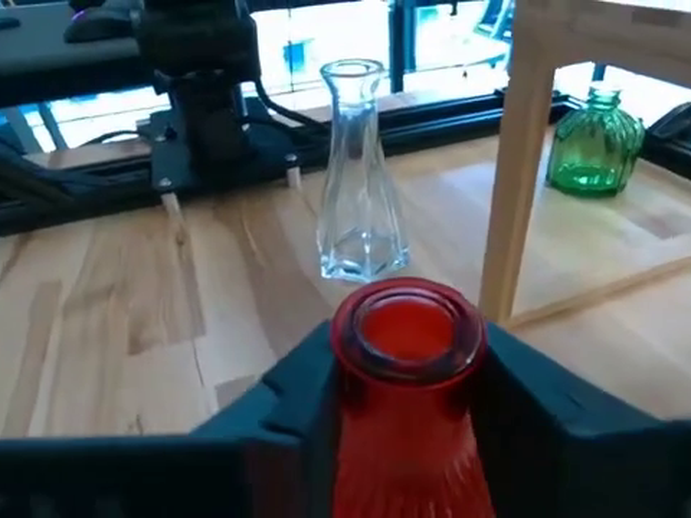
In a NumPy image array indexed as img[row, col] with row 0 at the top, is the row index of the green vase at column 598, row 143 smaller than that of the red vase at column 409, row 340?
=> yes
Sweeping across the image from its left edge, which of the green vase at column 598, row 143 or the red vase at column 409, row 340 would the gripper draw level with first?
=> the red vase
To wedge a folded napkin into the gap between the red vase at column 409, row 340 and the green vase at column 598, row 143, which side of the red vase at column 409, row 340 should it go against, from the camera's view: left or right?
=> right
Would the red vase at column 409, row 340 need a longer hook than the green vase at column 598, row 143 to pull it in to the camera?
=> no
